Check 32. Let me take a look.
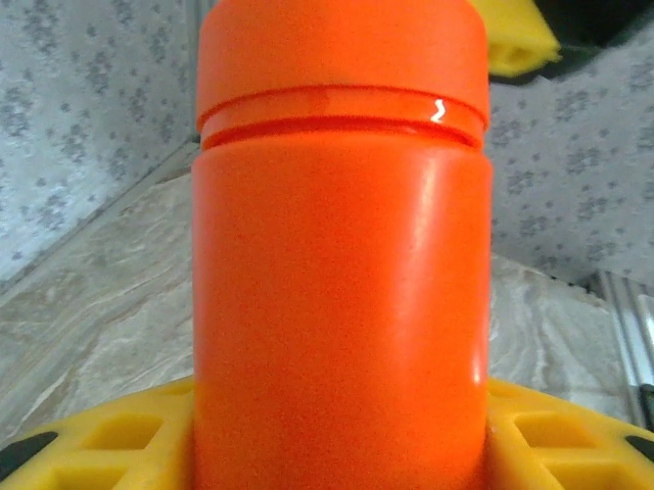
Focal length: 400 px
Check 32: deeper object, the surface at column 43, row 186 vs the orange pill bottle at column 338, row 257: the surface at column 43, row 186
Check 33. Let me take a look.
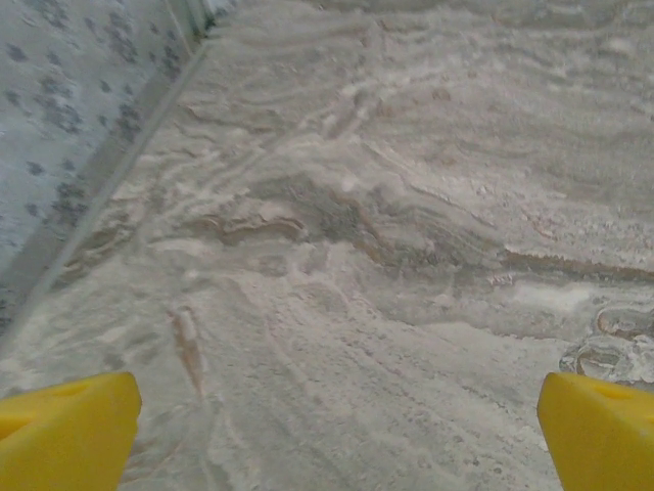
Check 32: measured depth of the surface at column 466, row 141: 61 millimetres
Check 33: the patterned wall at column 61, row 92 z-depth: 345 millimetres
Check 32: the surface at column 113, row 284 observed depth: 461 millimetres
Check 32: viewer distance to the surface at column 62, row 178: 467 millimetres
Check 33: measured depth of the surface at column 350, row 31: 389 millimetres
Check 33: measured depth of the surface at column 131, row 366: 211 millimetres
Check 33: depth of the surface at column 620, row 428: 68 millimetres
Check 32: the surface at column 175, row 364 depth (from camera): 412 millimetres
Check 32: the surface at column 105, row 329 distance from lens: 422 millimetres
